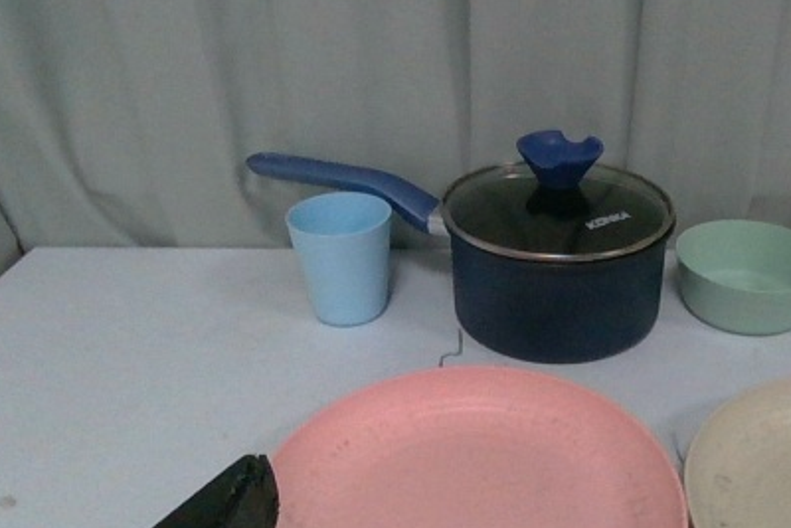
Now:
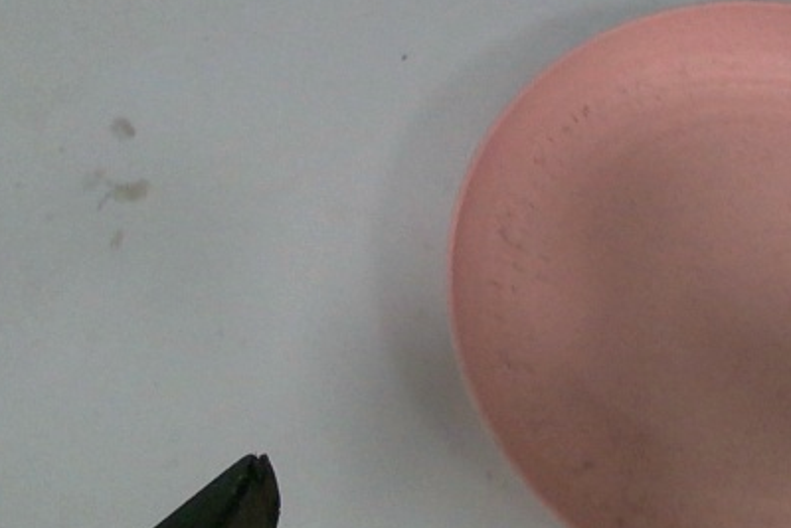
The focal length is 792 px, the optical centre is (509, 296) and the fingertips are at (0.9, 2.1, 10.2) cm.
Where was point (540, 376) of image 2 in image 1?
out of view
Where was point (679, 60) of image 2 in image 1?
[405, 407]
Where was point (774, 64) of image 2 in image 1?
[466, 402]
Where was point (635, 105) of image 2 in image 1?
[379, 437]
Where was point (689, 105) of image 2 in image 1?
[415, 433]
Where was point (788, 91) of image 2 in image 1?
[478, 417]
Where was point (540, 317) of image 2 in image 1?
out of view
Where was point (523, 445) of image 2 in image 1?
out of view
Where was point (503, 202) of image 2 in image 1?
[287, 498]
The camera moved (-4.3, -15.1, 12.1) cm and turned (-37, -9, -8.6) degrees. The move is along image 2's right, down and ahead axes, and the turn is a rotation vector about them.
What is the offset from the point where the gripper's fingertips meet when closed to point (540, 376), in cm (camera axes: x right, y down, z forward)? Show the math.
Match in image 1: out of view, so can't triangulate
Estimated depth ~ 27.0 cm
Right of the camera = (x - centre x) * depth / focal length = (540 - 509) * 27.0 / 792 = 1.1 cm
Down from the camera = (y - centre y) * depth / focal length = (376 - 296) * 27.0 / 792 = 2.7 cm
Offset = (right, down, depth) - fingertips = (1.1, 2.7, 27.0) - (0.9, 2.1, 10.2) = (0.2, 0.6, 16.8) cm
Between the fingers? no
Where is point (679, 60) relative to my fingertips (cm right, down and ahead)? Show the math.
Match in image 1: (405, 407)
Lens distortion: small
With the camera's turn undone = (405, 407) rotated by (37, 9, 8.6) degrees = (554, -151)
Shift in y = -151 - 60 = -211 px
Pixels from centre = -151 - 296 = -447 px
Depth = (focal length * move down - pixels from centre * move ahead) / shift = (792 * (-15.1) - (-447) * 12.1) / (-211) = (-11959.2 - (-5408.7)) / (-211) = -6550.5 / (-211) = 31.0 cm
Right of the camera = (x - centre x) * depth / focal length = (679 - 509) * 31.0 / 792 = 6.7 cm
Down from the camera = (y - centre y) * depth / focal length = (60 - 296) * 31.0 / 792 = -9.2 cm
Offset = (right, down, depth) - fingertips = (6.7, -9.2, 31.0) - (0.9, 2.1, 10.2) = (5.8, -11.3, 20.8) cm
Between the fingers? no
